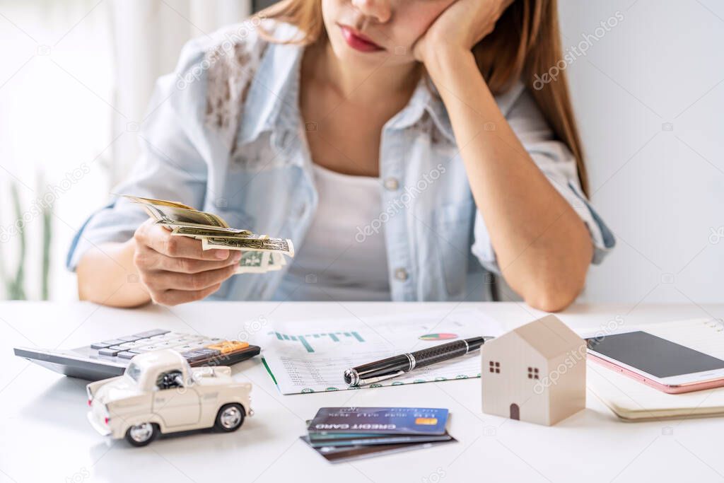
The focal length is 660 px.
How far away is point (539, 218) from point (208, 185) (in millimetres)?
647

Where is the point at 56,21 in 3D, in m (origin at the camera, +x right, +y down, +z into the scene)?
(-0.95, -0.68, 2.06)

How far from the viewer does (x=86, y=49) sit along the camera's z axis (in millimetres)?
2131

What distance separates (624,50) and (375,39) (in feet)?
3.47

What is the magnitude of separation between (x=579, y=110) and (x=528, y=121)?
738 mm

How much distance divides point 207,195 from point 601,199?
1286 mm

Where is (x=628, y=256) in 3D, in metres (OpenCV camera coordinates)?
(0.84, 0.05, 2.08)

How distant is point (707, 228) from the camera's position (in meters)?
1.91

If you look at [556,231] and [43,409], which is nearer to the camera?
[43,409]

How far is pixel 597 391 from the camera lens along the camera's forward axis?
636 millimetres

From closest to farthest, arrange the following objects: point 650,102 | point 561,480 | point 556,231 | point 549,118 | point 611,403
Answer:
point 561,480 → point 611,403 → point 556,231 → point 549,118 → point 650,102

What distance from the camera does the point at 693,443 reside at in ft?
1.80

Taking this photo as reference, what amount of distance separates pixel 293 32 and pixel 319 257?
48 centimetres

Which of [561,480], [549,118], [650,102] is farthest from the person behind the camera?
[650,102]

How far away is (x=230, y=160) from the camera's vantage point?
4.49ft

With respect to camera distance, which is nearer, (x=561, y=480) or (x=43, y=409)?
(x=561, y=480)

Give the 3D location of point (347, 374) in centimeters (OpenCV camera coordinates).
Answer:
(-1, 14, 68)

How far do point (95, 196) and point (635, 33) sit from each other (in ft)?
5.80

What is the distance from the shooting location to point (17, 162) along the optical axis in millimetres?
2082

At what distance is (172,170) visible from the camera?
1299mm

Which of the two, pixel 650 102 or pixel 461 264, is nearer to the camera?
pixel 461 264

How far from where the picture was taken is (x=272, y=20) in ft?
4.77

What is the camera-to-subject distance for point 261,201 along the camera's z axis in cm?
138
